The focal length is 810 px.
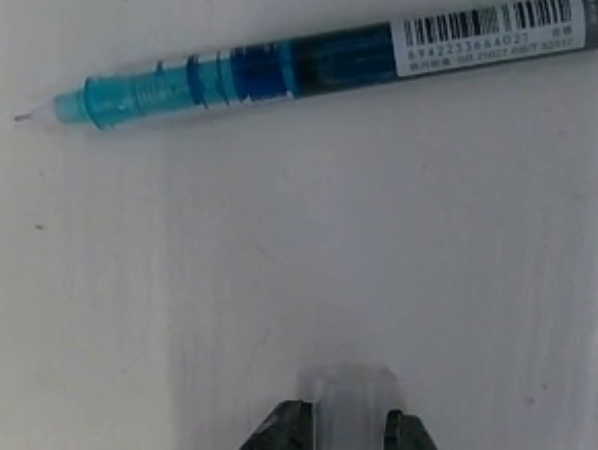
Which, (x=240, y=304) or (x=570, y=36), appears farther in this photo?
(x=240, y=304)

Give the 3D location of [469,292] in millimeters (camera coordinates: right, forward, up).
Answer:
(30, 140, -12)

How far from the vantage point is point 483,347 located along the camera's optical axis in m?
0.141

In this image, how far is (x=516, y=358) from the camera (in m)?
0.141

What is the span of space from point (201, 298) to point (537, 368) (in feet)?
0.202

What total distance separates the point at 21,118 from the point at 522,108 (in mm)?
85

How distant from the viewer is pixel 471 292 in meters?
0.140

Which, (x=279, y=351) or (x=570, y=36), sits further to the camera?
(x=279, y=351)

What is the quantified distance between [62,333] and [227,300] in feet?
0.103

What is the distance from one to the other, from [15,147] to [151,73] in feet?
0.095

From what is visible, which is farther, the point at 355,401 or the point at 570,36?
the point at 355,401

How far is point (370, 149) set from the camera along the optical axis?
5.47 inches

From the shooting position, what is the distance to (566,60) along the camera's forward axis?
0.133 meters

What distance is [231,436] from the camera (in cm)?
15.0

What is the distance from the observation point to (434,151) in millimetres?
138

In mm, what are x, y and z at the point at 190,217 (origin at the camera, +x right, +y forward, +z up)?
(-18, 145, 1)

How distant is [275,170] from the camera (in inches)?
5.57

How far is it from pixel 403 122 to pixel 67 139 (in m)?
0.057

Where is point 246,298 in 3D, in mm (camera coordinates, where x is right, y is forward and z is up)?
(-9, 146, -13)

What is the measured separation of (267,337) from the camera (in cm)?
14.6
